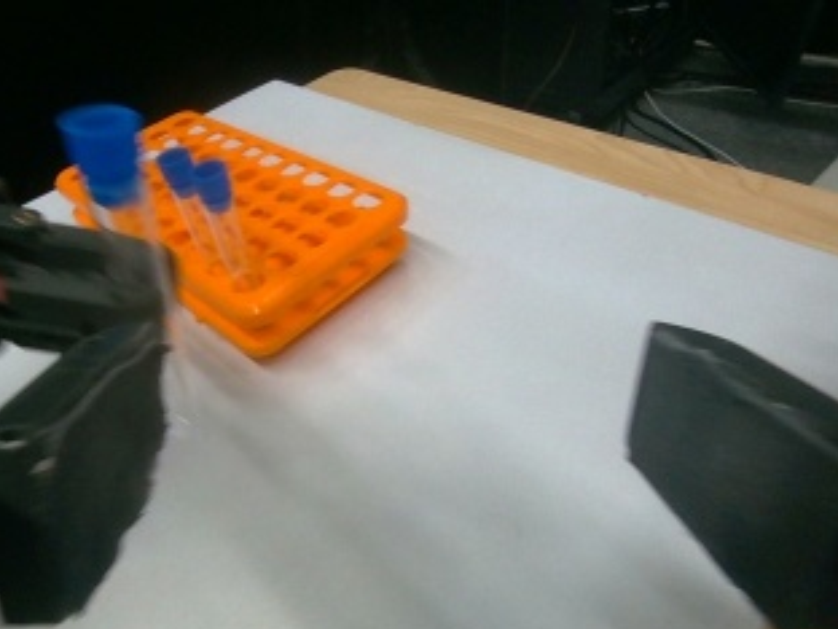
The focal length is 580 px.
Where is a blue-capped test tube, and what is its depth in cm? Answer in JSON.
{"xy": [210, 173], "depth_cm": 25.5}
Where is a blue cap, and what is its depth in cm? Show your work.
Location: (98, 127)
Edge pixels: (99, 106), (99, 202)
Span in the image = 202 - 106 = 96 px
Actual span ~ 2.2 cm
Distance from the camera = focal length * actual span / span in the image = 580 * 2.2 / 96 = 13.3 cm
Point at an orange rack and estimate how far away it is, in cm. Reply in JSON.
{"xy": [320, 216], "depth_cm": 33.3}
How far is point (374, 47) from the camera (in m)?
1.53
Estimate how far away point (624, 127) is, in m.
1.62
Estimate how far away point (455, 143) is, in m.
0.46
